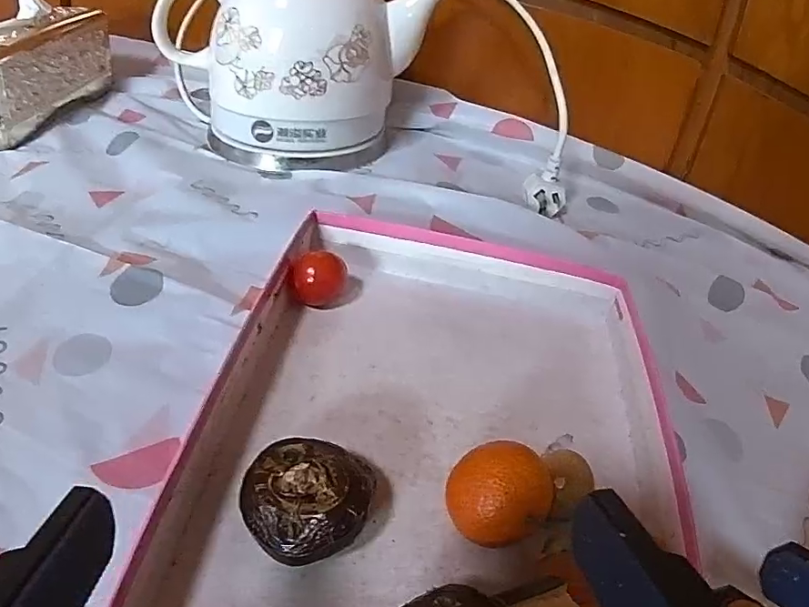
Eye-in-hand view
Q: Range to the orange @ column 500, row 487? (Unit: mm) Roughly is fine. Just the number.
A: 177
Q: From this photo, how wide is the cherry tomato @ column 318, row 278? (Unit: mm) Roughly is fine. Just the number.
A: 29
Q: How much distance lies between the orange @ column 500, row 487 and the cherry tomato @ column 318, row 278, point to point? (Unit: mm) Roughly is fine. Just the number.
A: 144
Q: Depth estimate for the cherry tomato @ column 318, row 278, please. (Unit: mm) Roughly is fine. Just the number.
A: 279
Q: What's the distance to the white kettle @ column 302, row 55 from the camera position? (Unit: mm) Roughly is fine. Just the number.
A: 360
